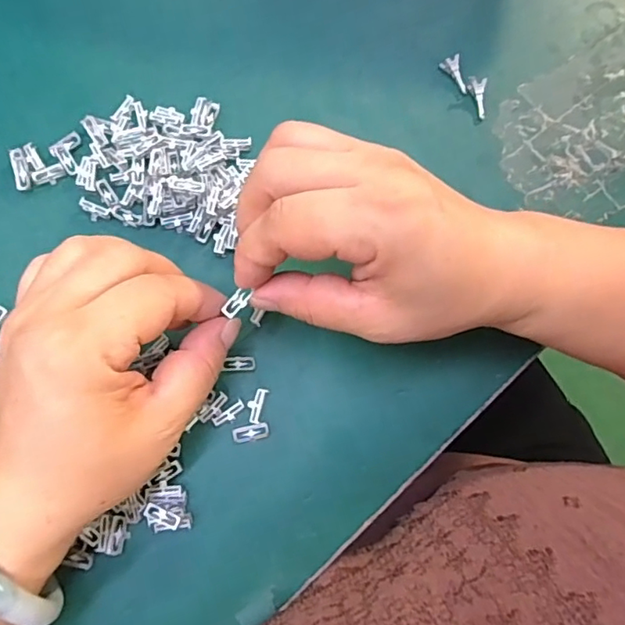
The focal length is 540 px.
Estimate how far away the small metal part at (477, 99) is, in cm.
28.8
